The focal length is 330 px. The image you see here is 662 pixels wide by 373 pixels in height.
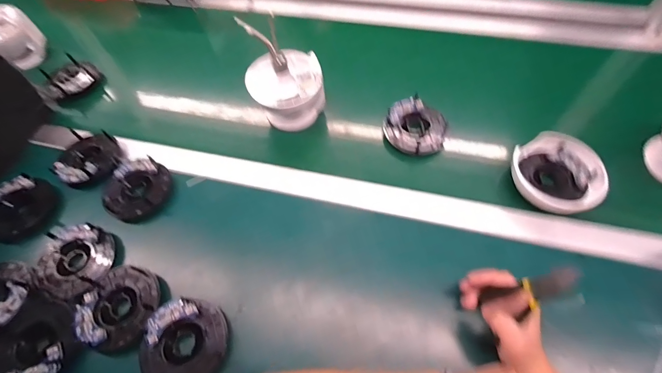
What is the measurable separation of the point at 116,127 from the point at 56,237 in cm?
34.8

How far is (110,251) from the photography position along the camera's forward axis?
475mm

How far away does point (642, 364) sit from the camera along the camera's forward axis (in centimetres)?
37.0

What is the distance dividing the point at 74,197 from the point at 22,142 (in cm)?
16.0

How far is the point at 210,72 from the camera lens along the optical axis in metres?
0.910

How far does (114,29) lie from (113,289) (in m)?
0.642

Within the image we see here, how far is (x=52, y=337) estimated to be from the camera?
1.351 feet

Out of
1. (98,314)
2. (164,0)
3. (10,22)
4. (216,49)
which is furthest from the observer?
(216,49)

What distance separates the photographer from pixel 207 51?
34.80 inches

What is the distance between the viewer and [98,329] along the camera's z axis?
40.6 centimetres

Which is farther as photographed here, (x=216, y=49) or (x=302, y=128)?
(x=216, y=49)

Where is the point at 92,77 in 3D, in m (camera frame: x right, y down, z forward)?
(-0.482, -0.219, 0.661)

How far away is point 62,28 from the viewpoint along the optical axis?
720 mm

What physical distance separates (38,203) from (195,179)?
0.820 feet

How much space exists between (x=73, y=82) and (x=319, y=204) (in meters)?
0.548

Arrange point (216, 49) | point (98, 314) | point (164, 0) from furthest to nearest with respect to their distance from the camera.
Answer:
point (216, 49), point (164, 0), point (98, 314)

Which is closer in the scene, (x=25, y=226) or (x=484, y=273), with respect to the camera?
(x=484, y=273)

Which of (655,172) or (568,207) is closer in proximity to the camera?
(568,207)

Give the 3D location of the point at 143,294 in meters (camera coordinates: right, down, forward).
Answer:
(-0.244, 0.140, 0.427)

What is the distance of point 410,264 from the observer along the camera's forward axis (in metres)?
0.448

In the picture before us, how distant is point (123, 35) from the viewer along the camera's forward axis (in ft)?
2.582

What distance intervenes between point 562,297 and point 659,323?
3.94 inches

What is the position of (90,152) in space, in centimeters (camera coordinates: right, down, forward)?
(-40.3, -5.8, 55.0)
